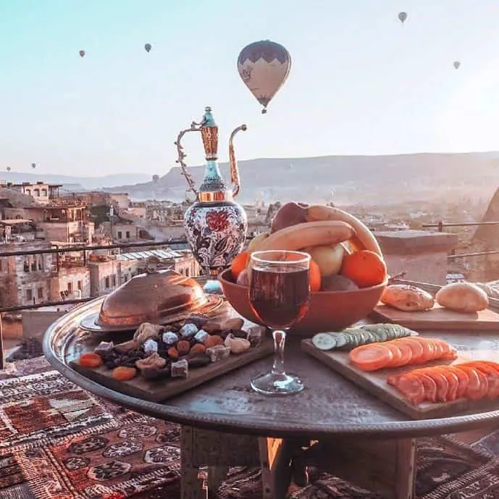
What's the straight distance from the banana at (308, 235) over to the copper bowl at (319, 309)? Use inches.

4.8 inches.

Which is further into the scene, the wine glass or the banana at (308, 235)?

The banana.

How far is the copper dome cover at (151, 299) to the wine glass at (279, 309)? Use inches.

12.2 inches.

How do the point at (415, 408) and the copper dome cover compare, which is closer to the camera?

The point at (415, 408).

Using depth, how far is the point at (144, 379) from the point at (132, 316)? Use inches.

8.2 inches.

Can you tell if the point at (132, 316) is closer to the camera than the point at (144, 379)? Write 1 for yes and 0 for no.

0

I need the actual distance from the point at (415, 408) to the point at (234, 398), not the on-screen one. Use inches.

8.9 inches.

